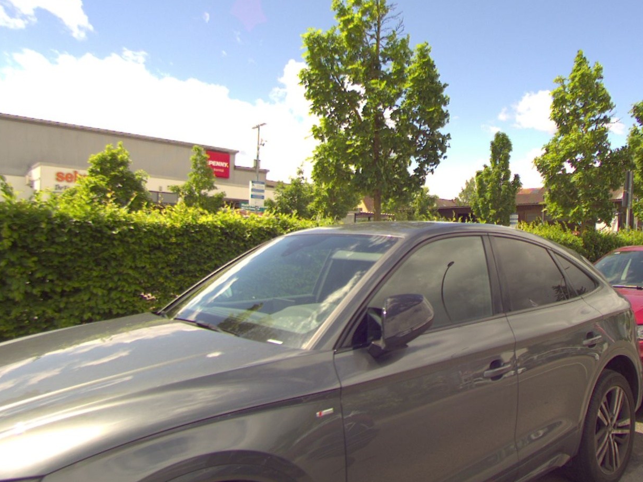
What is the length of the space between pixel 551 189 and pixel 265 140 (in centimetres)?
1572

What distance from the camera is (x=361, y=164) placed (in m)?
9.09

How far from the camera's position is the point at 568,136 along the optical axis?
40.9ft

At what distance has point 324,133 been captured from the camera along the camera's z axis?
934 centimetres

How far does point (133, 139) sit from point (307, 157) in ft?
116

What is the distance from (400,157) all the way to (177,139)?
35.4m

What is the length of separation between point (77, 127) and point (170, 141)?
6.41 metres

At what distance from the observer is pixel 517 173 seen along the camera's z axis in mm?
41016

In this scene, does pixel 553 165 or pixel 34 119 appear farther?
pixel 34 119

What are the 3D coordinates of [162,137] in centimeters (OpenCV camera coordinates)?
(-1207, -760, 4159)

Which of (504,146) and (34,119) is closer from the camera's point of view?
(34,119)

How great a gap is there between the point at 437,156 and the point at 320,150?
1899mm

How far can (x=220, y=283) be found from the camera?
313 centimetres

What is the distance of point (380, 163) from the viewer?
8.11 metres

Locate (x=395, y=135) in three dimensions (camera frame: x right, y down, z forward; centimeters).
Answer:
(117, -159, 812)

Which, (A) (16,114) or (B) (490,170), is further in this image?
(B) (490,170)

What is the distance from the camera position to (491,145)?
41188mm

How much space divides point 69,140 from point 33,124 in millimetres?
2213

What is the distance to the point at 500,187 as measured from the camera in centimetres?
4129

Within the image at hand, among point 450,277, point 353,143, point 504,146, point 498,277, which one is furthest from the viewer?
point 504,146

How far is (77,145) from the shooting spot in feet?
126

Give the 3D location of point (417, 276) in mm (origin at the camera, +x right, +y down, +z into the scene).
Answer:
(790, 277, 4202)

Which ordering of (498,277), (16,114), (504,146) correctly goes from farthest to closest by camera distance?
(504,146) → (16,114) → (498,277)
